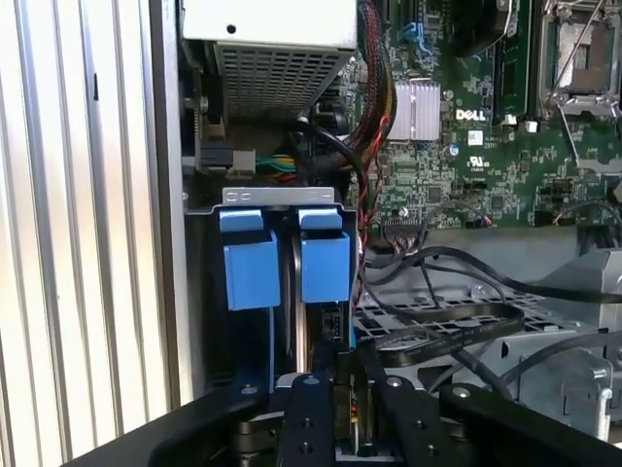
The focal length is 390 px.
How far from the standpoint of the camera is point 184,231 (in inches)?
5.36

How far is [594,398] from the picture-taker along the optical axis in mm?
193

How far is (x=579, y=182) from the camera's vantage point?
33.9cm

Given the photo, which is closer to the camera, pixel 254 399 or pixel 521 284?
pixel 254 399

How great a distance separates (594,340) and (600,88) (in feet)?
0.78

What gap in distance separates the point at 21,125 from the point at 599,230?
1.562 feet

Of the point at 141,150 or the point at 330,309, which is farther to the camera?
the point at 141,150

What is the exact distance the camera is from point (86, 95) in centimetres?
26.8

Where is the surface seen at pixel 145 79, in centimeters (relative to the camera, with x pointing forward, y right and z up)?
(27.5, -11.9, 11.5)

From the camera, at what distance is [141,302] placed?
11.23 inches

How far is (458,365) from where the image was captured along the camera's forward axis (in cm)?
24.0

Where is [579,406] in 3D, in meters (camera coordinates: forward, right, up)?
(0.202, 0.143, -0.089)

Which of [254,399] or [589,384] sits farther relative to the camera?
[589,384]

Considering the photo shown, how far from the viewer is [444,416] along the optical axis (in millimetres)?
95

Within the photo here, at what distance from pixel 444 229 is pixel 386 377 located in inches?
9.01

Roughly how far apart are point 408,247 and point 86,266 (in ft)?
0.80

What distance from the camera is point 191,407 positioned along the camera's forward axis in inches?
3.70

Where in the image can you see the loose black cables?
(449, 343)
